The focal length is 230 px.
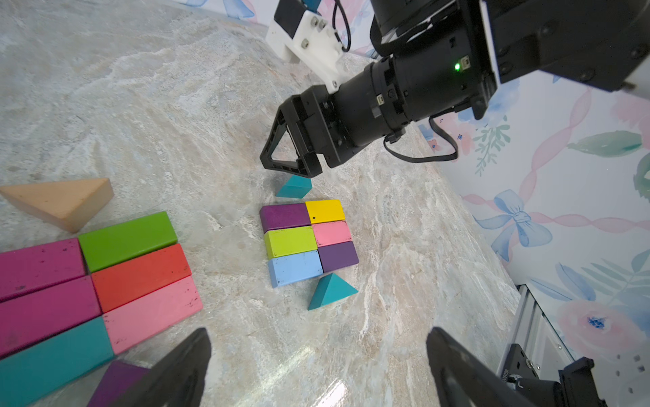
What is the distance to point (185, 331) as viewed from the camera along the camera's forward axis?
19.5 centimetres

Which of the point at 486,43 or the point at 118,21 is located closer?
the point at 486,43

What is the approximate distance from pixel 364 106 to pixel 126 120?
0.808 ft

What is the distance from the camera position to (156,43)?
29.7 cm

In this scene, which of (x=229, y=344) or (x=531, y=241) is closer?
(x=229, y=344)

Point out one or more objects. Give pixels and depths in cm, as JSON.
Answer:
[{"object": "teal prism", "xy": [330, 291], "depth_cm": 25.1}, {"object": "tan prism", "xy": [59, 202], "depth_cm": 16.4}]

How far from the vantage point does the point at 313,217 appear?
11.79 inches

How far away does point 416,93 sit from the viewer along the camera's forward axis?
172 mm

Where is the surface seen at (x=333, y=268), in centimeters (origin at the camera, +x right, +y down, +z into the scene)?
(1.6, 7.2, 28.3)

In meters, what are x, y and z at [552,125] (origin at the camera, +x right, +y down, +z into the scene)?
(0.494, -0.162, 0.482)

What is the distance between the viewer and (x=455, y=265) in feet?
1.487

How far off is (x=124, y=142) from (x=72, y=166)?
0.045m

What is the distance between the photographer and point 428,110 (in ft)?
0.586

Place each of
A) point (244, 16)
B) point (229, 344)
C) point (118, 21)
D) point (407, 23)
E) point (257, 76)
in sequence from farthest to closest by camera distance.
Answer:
point (244, 16)
point (257, 76)
point (118, 21)
point (229, 344)
point (407, 23)

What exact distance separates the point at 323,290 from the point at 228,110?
256 mm

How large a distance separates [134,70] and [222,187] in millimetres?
166

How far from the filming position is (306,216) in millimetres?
294

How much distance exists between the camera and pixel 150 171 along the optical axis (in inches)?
9.12
